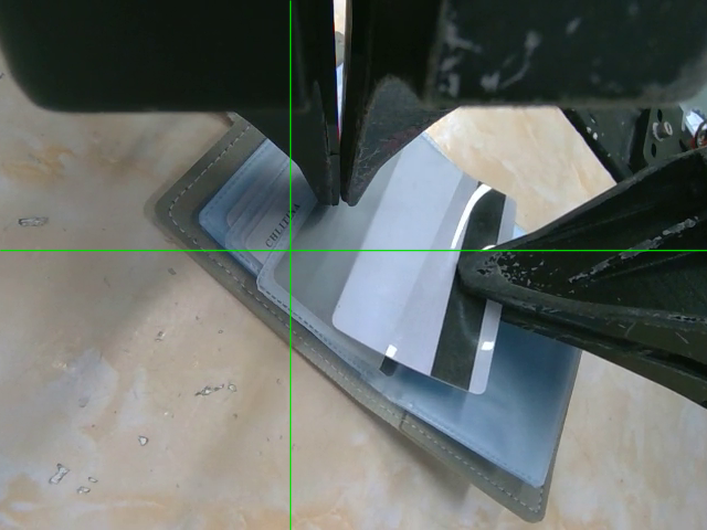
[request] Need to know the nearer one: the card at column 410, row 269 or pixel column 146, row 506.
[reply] pixel column 146, row 506
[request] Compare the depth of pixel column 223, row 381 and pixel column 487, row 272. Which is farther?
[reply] pixel column 487, row 272
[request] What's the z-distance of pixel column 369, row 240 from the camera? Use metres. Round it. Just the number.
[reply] 0.16
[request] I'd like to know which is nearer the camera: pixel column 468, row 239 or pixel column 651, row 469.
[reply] pixel column 468, row 239
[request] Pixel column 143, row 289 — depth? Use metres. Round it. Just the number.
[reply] 0.12
